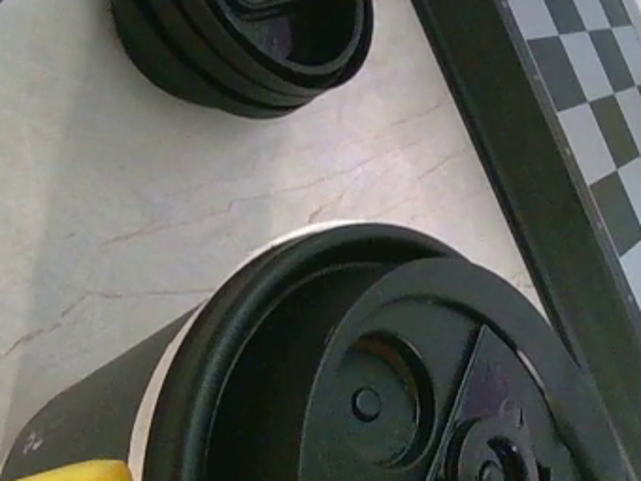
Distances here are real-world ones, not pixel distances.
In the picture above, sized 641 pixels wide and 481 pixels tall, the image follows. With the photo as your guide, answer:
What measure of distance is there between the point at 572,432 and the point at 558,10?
32.4 centimetres

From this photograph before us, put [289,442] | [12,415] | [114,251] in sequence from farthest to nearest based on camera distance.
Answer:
[114,251]
[12,415]
[289,442]

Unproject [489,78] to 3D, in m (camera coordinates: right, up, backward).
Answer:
(0.084, 0.081, -0.361)

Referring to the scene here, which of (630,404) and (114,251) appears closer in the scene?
(114,251)

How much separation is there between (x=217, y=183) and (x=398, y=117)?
11.2 cm

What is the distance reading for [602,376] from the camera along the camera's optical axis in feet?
1.18

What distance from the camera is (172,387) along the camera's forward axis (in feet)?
0.33

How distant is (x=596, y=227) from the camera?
348 millimetres

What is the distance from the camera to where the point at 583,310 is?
36.0 centimetres

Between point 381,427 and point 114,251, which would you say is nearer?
point 381,427

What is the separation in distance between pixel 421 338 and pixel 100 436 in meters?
0.06

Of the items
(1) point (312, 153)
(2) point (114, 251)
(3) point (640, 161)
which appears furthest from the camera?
(3) point (640, 161)

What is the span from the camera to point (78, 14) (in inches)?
9.61

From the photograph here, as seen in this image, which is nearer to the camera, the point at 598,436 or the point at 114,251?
the point at 598,436

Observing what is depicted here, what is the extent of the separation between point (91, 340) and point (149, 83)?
89mm

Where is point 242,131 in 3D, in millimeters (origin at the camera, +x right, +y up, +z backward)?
(-28, 40, -274)

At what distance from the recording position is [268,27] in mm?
254

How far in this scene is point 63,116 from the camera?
0.757ft

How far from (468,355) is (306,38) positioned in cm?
17.4

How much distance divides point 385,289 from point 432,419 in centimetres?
2.0

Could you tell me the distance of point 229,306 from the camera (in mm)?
106

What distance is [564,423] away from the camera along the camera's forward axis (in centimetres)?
12.7

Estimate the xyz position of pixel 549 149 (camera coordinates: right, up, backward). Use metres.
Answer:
(0.112, 0.044, -0.351)
